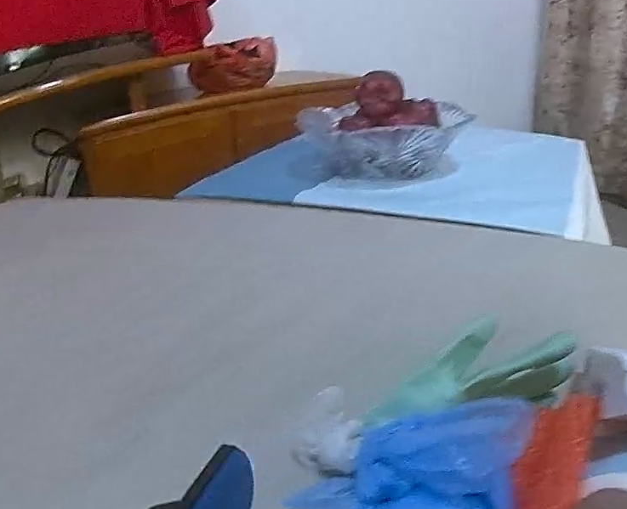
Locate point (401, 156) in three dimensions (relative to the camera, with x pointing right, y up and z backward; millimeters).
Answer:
(116, 135, -703)

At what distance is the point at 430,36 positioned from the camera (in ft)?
6.78

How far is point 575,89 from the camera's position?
218.6 centimetres

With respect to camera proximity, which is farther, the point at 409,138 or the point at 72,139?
the point at 72,139

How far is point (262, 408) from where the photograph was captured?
0.33m

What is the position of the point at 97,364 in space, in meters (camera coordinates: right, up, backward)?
(-0.178, -0.081, -0.391)

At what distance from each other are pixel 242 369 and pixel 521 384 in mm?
197

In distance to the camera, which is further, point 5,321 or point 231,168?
point 231,168

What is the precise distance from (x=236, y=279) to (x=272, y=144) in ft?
3.26

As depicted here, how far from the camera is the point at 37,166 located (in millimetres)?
1456

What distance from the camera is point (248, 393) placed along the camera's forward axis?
0.34m

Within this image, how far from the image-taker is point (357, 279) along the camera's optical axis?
1.548 ft

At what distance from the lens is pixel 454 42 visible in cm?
213.4

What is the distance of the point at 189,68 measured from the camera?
1.45 metres

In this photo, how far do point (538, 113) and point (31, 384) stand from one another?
102.83 inches

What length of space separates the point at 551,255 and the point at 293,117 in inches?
42.42

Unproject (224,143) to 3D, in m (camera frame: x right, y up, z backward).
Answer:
(-0.244, 0.293, -1.358)

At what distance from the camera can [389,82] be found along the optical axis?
2.379ft

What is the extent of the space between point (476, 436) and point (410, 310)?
0.23m

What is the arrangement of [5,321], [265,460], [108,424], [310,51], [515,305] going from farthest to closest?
[310,51] > [5,321] > [515,305] > [108,424] > [265,460]

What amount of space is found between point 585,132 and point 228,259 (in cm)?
218.1

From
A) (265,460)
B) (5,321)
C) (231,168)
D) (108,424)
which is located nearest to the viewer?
(265,460)

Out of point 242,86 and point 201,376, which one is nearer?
point 201,376
